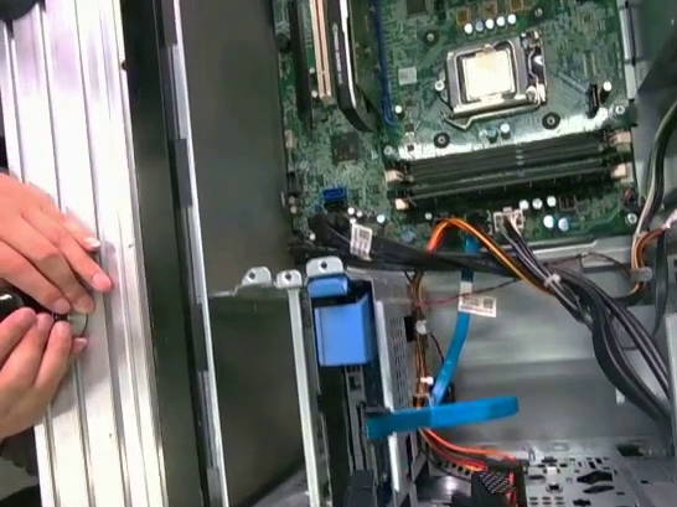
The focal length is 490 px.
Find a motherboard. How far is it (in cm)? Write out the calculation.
Pixel: (480, 110)
Edge pixels: (284, 122), (634, 122)
Apparent size = 634 - 284 = 350 px
Actual size: about 25.0 cm
Distance from the camera = focal length * actual size / apparent size = 490 * 25.0 / 350 = 35.0 cm
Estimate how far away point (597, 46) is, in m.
0.327
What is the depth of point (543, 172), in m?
0.328
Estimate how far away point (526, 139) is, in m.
0.336
